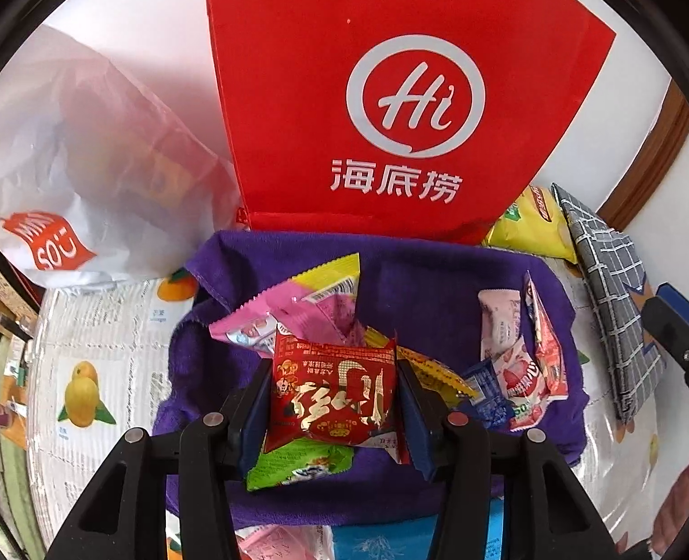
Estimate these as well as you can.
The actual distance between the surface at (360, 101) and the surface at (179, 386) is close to 199 mm.
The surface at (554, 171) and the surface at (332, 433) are 467 mm apart.
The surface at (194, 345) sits 162 mm from the camera.
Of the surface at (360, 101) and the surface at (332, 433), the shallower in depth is the surface at (332, 433).
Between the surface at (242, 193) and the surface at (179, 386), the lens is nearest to the surface at (179, 386).
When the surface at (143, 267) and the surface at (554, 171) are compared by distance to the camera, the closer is the surface at (143, 267).
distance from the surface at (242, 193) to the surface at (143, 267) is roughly 105 mm
